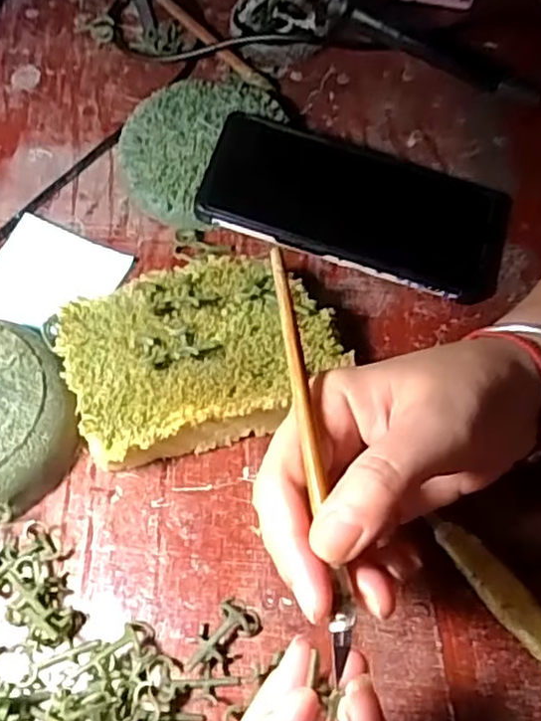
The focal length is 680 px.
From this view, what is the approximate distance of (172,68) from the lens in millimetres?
497

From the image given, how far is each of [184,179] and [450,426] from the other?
25.1 centimetres

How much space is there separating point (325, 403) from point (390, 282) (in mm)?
165

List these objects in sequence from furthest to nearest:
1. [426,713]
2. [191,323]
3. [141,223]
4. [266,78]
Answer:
[266,78]
[141,223]
[191,323]
[426,713]

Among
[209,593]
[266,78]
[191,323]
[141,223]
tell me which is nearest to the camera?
[209,593]

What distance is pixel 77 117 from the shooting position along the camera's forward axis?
474 mm

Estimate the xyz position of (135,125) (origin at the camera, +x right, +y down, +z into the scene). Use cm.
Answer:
(-8.4, -14.0, 43.9)

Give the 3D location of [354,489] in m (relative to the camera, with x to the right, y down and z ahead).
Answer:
(0.026, 0.042, 0.214)

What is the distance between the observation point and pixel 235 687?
28.6cm

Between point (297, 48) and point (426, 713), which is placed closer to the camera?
point (426, 713)

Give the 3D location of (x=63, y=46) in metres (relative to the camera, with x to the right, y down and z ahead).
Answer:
(-0.147, -0.217, 0.509)

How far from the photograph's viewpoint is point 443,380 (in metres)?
0.242

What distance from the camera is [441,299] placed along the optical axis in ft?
1.289

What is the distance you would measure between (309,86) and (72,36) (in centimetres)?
17.5

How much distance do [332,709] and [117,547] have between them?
15.4 centimetres

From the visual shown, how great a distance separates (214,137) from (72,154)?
0.099 metres

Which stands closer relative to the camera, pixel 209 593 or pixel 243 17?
pixel 209 593

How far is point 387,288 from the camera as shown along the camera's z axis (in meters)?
0.396

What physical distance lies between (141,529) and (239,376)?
0.089 m

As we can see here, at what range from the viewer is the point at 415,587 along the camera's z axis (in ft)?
1.015

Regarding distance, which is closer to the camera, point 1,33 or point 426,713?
point 426,713

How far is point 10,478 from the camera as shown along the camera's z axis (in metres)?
0.311

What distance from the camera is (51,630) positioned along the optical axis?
0.938ft
